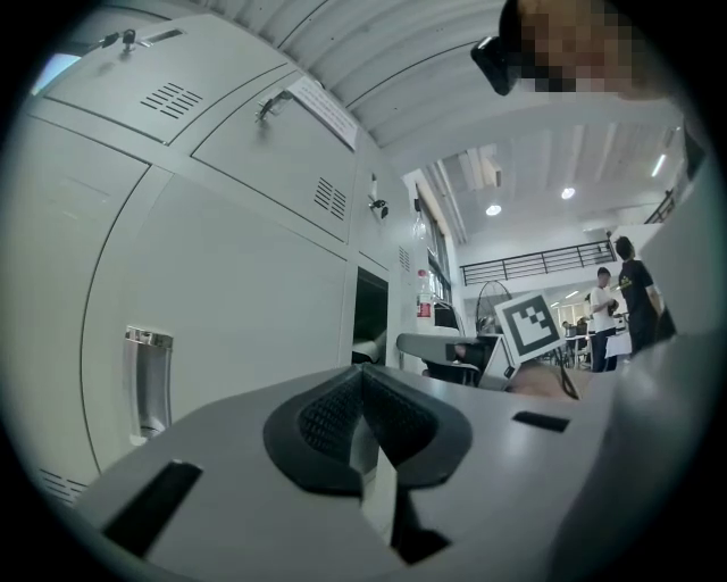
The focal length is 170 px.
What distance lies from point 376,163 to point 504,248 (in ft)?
22.32

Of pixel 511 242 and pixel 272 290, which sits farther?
pixel 511 242

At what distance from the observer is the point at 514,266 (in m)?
4.82

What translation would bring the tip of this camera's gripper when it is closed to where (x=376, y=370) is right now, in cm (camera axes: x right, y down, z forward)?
(0.1, -0.2, -1.0)

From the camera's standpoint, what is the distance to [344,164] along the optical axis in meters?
0.33

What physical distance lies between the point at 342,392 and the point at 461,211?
6.43m

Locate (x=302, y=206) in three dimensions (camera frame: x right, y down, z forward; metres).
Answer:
(-0.087, -0.120, 0.235)

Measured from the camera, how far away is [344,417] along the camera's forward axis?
8.6 cm

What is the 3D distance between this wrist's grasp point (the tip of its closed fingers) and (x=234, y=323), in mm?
141

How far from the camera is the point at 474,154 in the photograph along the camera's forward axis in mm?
3179

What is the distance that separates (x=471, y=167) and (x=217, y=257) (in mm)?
5539

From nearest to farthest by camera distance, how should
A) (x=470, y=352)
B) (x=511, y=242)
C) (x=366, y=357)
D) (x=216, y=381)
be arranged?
(x=216, y=381) → (x=470, y=352) → (x=366, y=357) → (x=511, y=242)

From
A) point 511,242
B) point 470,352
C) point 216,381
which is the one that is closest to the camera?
point 216,381

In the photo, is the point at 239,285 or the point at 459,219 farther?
the point at 459,219

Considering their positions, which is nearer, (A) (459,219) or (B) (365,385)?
(B) (365,385)

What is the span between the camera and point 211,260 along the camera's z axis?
136mm

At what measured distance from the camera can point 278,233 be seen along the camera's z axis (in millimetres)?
201

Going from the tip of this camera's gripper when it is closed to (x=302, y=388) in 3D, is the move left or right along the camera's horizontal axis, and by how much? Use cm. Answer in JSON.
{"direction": "left", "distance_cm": 3.8}

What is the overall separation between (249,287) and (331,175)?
0.26m

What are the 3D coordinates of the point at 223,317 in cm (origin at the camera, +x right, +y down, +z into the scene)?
(-13.4, 3.0, 13.9)

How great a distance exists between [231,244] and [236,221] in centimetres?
2.9

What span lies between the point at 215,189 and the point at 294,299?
16.0cm

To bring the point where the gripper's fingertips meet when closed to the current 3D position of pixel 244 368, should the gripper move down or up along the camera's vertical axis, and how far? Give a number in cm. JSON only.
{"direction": "down", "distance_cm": 3.1}

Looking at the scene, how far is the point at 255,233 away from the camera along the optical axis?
6.91 inches

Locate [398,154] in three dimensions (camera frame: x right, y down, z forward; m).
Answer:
(0.310, -1.126, 1.224)

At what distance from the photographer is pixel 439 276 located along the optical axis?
4116 millimetres

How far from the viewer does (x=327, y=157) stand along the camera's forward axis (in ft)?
0.95
